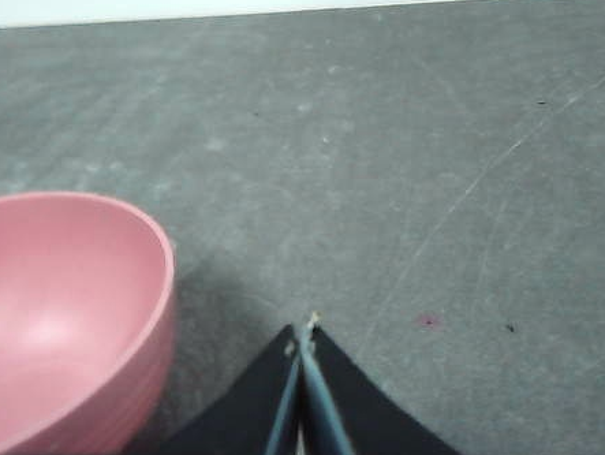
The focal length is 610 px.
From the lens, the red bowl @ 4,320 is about 29.0 cm away.
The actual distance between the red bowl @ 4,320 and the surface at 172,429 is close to 9.8 cm.
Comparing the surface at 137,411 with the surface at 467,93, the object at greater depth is the surface at 467,93.
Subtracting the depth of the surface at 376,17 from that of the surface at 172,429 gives -42.5 cm.
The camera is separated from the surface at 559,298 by 30.2 cm.
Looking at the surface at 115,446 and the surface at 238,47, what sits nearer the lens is the surface at 115,446.
